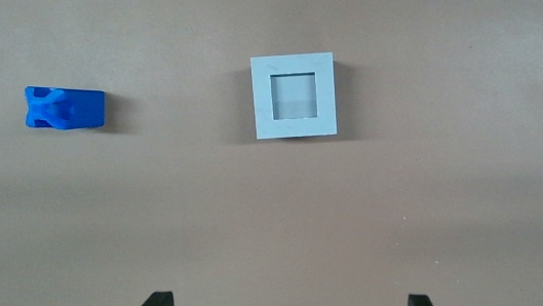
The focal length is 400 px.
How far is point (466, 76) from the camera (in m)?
0.51
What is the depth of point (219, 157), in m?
0.52
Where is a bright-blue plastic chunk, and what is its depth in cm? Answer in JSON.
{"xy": [54, 108], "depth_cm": 43.5}
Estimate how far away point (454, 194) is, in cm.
53.2
